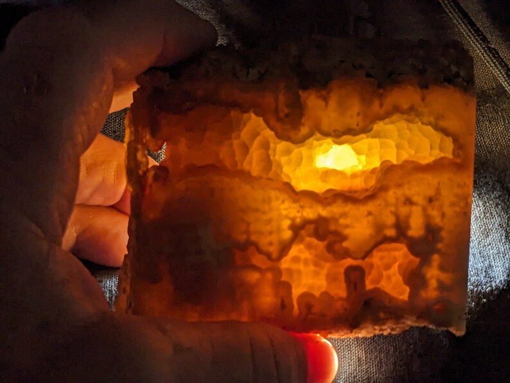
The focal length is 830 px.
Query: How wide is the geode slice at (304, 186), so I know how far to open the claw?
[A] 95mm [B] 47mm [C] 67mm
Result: A
